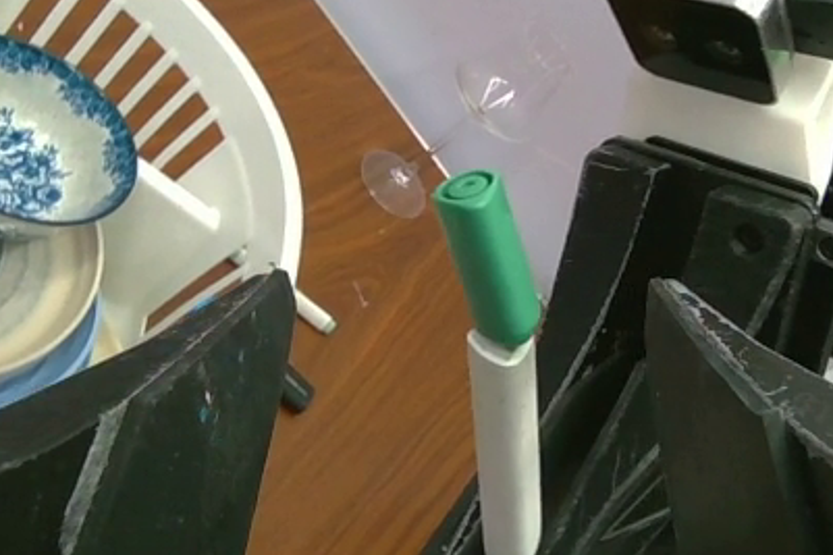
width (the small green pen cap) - 0.4 inches
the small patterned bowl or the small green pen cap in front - the small green pen cap
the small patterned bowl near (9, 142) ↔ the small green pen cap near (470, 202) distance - 16.4 inches
